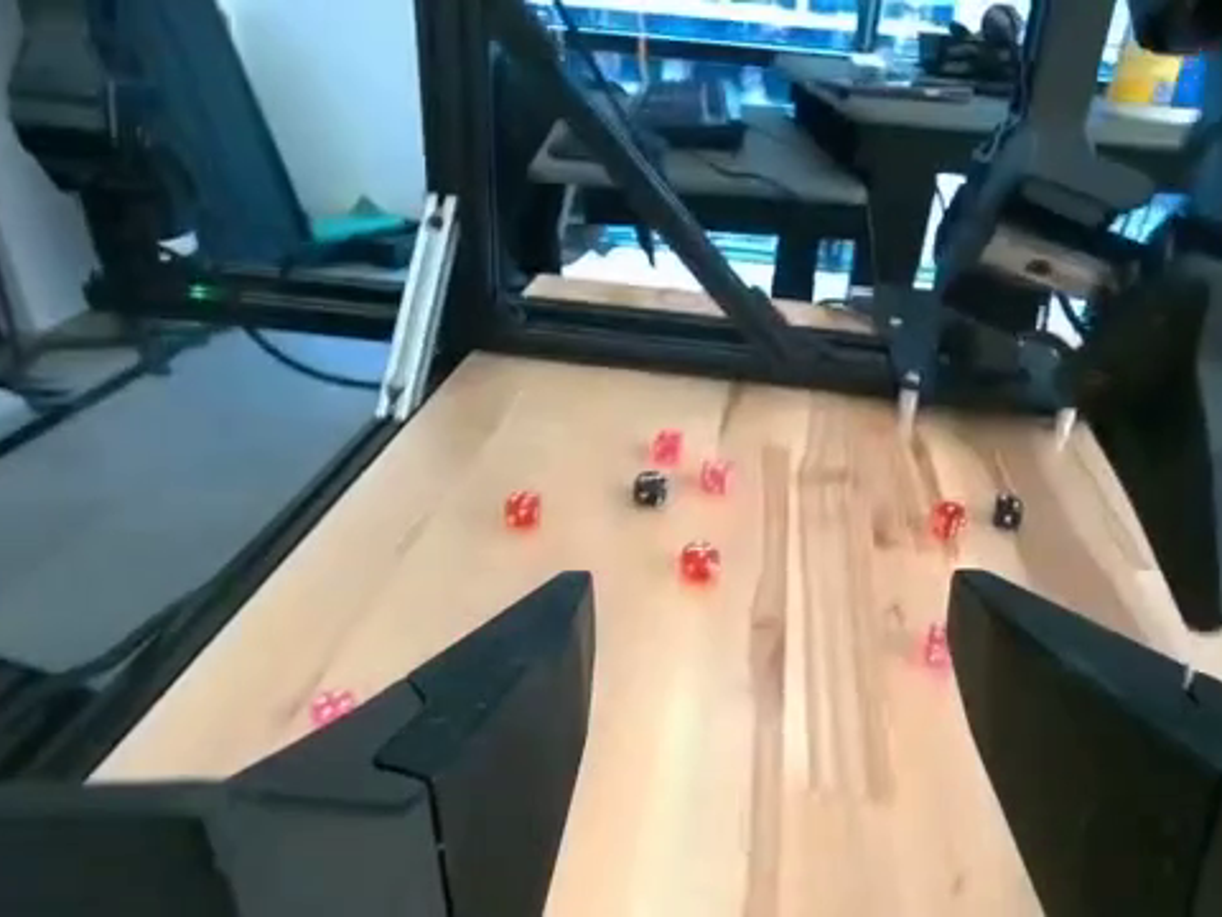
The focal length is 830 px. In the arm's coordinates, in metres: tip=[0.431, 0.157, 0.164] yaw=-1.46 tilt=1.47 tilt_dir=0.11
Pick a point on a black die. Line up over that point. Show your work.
Black die: pixel (653, 482)
Going straight down, the gripper lands: below the image
Gap right in the image ≈ -0.032 m
Gap up in the image ≈ 0.288 m
Image right, in the arm's axes = (cos(yaw), sin(yaw)) = (cos(-1.46), sin(-1.46)) = (0.111, -0.994)
Image up, in the arm's axes = (-sin(yaw), cos(yaw)) = (0.994, 0.111)
Move = gap right · image right + gap up · image up = -0.032 · (0.111, -0.994) + 0.288 · (0.994, 0.111) = (0.283, 0.064) m
Target = tip + move = (0.431, 0.157) + (0.283, 0.064) = (0.714, 0.221) m
Distance to move = √(0.283² + 0.064²) = 0.290 m
Already lined up (within 0.02 m)? 0.290 ≥ 0.02, so no
